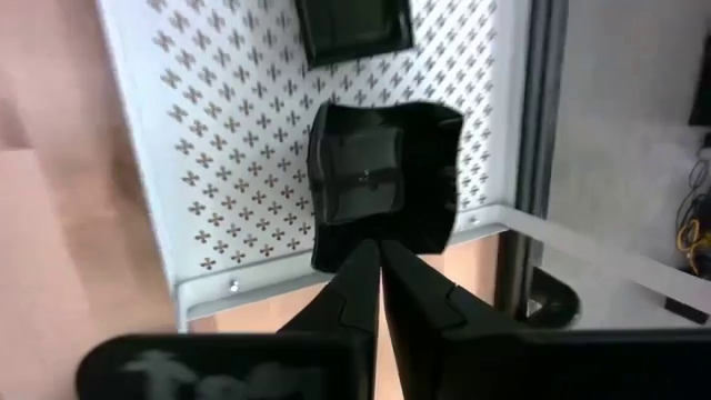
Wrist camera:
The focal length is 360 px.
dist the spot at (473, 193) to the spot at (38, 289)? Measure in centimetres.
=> 25.6 centimetres
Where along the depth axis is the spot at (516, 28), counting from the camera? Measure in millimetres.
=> 236 millimetres
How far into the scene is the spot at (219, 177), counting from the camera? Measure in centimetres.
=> 18.5 centimetres
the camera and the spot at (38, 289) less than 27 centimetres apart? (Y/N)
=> Y
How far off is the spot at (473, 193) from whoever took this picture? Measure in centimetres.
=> 26.1 centimetres
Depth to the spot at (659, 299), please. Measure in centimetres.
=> 236.6 centimetres
